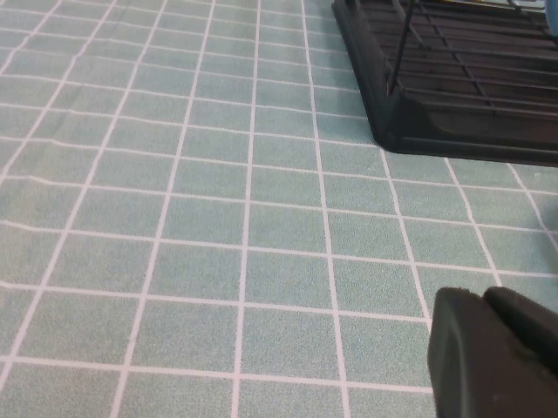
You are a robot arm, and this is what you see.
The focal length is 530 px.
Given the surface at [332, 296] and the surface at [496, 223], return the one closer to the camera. The surface at [332, 296]
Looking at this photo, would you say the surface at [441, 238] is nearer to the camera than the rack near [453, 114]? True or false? True
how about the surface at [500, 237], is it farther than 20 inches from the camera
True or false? False
